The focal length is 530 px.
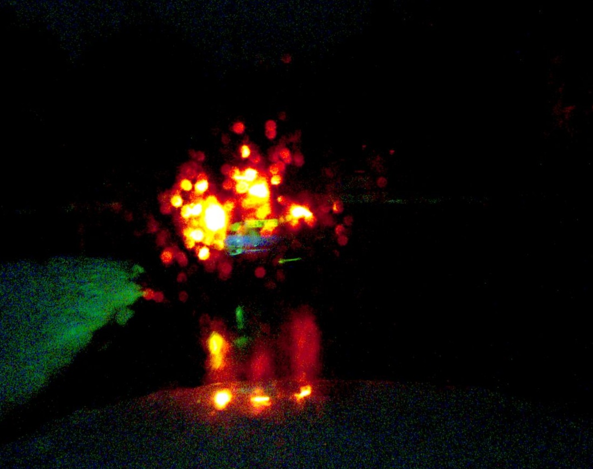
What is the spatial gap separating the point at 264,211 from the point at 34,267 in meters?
3.88

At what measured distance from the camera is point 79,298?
6277 millimetres

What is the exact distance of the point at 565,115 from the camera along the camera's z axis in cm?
3940

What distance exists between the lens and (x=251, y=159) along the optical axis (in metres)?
7.99

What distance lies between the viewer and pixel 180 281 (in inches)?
309

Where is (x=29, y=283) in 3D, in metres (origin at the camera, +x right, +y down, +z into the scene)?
(-3.43, 0.59, 6.97)

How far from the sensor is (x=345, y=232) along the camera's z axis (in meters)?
13.8

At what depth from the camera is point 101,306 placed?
19.5ft

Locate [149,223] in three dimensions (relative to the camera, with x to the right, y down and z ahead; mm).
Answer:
(-4978, -408, 17966)

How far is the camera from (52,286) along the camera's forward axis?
23.0ft

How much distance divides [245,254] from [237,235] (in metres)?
0.31

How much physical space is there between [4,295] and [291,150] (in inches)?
160

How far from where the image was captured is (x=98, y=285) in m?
7.02

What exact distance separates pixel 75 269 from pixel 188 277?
1672 mm

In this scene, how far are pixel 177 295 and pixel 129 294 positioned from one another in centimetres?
76

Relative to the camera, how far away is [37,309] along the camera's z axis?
577 centimetres

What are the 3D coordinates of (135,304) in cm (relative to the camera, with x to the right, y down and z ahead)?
(-194, 80, 651)

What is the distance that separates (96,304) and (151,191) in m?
41.4
